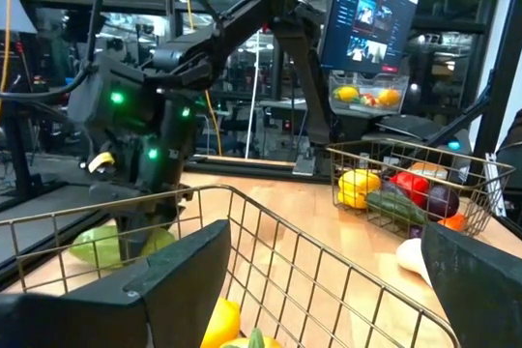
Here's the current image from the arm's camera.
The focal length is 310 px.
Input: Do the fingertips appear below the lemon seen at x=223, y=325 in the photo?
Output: No.
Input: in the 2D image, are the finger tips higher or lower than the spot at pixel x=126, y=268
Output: The finger tips are higher in the 2D image.
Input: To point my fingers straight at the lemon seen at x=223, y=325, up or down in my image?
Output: Down, toward the lemon seen at x=223, y=325.
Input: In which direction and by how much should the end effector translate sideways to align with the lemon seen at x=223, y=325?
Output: From here, 78 mm to the left.
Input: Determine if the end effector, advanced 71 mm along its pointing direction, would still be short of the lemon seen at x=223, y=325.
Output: Yes
